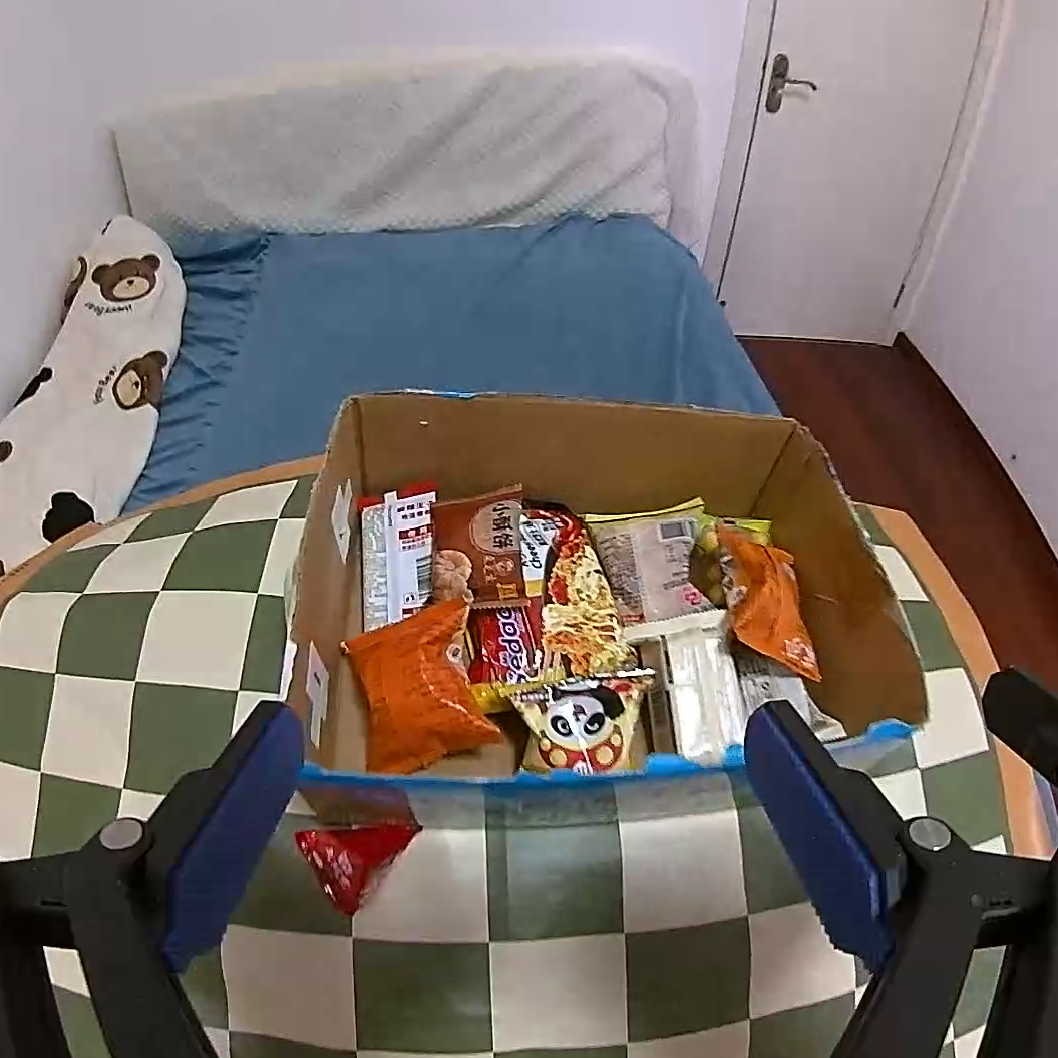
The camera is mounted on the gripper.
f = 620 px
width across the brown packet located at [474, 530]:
5 centimeters
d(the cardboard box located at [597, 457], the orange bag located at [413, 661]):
20 centimeters
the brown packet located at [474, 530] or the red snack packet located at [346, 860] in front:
the red snack packet
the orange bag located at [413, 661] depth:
32 centimeters
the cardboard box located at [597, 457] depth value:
43 centimeters
